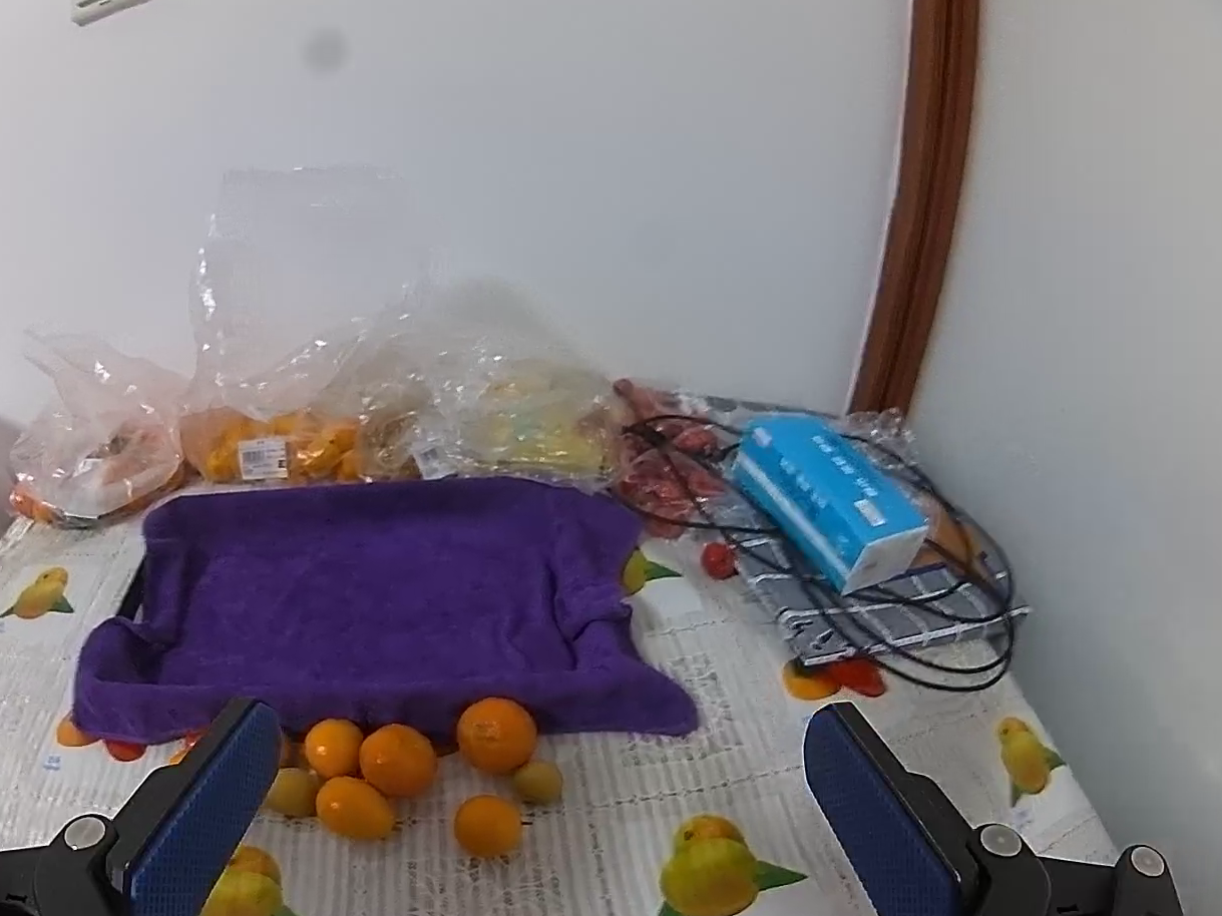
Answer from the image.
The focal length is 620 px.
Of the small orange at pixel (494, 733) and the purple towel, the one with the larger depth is the purple towel.
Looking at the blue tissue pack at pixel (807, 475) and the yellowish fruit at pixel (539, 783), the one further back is the blue tissue pack.
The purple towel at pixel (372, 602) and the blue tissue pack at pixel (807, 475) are 33 cm apart.
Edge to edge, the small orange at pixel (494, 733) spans 4 cm.
